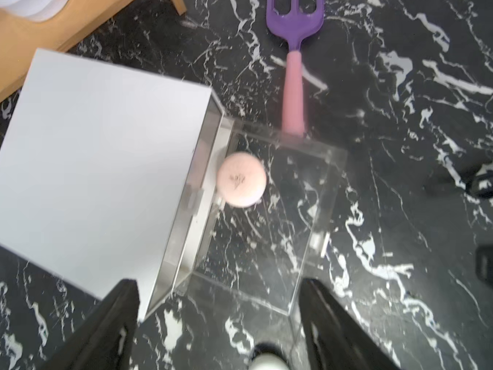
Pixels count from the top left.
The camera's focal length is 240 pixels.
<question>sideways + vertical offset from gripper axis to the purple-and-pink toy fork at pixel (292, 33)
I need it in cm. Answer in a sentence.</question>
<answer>Shift 9.0 centimeters to the right and 7.6 centimeters up.</answer>
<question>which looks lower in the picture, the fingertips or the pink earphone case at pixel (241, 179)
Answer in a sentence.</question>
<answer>The fingertips are lower in the picture.</answer>
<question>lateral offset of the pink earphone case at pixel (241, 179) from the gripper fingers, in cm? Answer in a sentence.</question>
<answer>It's 2.0 centimeters to the right.</answer>
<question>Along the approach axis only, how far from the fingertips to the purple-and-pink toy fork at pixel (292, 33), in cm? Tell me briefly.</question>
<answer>27.5 centimeters in the pointing direction.</answer>
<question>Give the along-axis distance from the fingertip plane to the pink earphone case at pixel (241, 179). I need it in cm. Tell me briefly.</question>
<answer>13.7 centimeters along the approach axis.</answer>
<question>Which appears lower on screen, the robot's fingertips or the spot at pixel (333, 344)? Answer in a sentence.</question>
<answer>The spot at pixel (333, 344) is lower in the camera image.</answer>
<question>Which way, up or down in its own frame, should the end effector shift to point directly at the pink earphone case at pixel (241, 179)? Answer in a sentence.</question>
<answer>In gripper coordinates, the vertical direction toward the pink earphone case at pixel (241, 179) is down.</answer>
